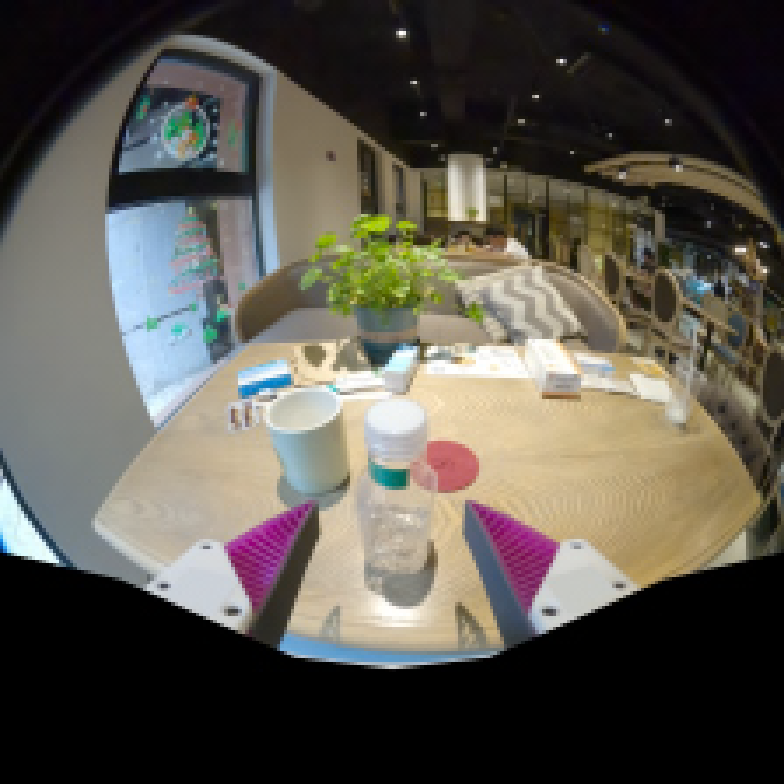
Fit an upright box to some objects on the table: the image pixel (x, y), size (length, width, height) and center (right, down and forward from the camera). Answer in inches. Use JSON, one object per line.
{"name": "clear plastic bottle", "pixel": [397, 488], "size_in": [2.1, 1.8, 6.4], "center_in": [0.2, 3.5, 8.7]}

